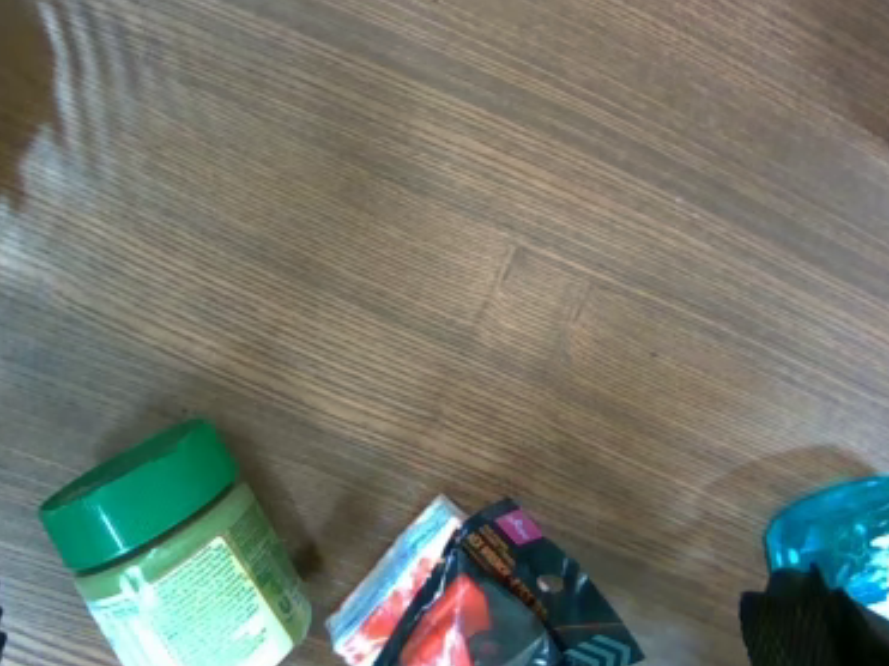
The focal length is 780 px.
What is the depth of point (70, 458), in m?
0.301
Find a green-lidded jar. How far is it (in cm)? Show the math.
Pixel: (168, 545)
Endpoints: (97, 620), (266, 524)
Apparent span = sqrt((266 - 97)**2 + (620 - 524)**2) = 194 px
Actual span ~ 6.2 cm
Depth = focal length * actual span / apparent span = 780 * 6.2 / 194 = 24.9 cm
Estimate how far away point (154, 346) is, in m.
0.304
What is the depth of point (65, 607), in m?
0.304
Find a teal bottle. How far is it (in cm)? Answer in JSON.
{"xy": [866, 530], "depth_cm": 32.1}
